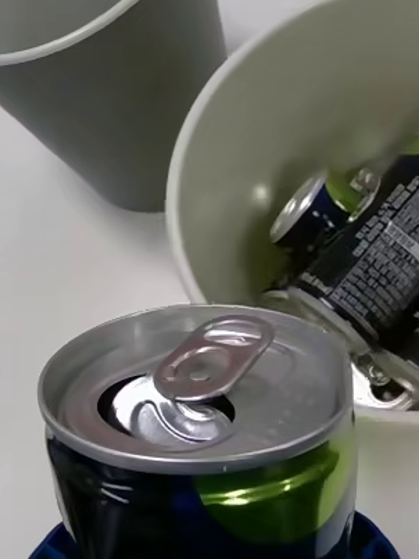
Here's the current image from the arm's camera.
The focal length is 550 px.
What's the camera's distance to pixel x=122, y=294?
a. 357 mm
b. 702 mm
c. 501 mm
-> c.
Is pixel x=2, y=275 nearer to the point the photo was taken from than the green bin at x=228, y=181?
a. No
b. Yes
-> a.
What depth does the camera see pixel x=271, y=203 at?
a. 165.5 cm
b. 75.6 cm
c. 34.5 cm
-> c.
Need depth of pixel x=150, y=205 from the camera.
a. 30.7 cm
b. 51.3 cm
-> b.
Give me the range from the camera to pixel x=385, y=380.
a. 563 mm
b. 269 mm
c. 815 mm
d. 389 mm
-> b.
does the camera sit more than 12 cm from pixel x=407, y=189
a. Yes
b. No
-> a.
